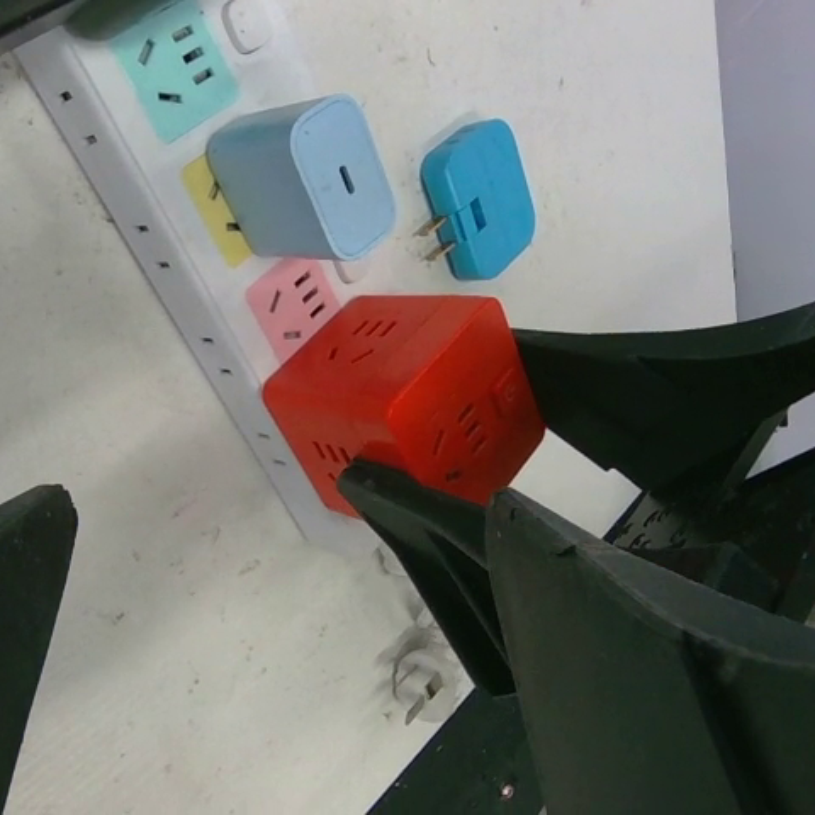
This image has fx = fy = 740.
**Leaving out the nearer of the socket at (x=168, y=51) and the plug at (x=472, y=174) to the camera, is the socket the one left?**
no

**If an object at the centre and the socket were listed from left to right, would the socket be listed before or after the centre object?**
before

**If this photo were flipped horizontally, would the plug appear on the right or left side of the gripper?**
left

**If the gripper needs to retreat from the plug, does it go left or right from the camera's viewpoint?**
left

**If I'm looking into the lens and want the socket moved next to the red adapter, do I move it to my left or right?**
left

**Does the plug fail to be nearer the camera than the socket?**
yes

